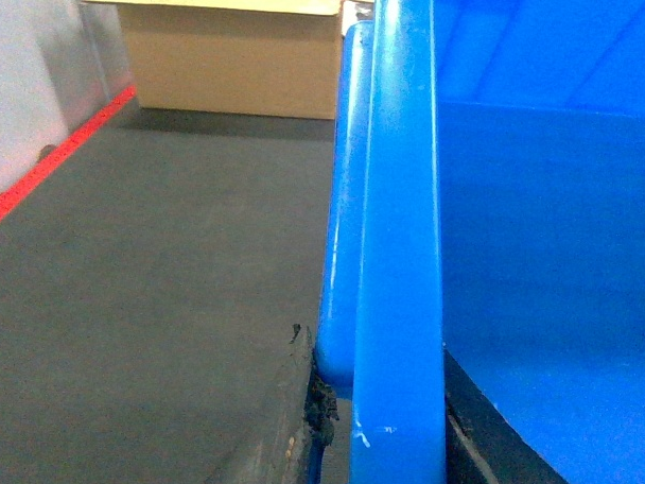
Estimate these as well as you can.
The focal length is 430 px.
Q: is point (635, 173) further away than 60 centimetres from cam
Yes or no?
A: No
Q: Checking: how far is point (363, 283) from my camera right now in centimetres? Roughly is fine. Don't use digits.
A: Seven centimetres
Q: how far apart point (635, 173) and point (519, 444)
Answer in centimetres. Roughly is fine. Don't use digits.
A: Twenty-nine centimetres
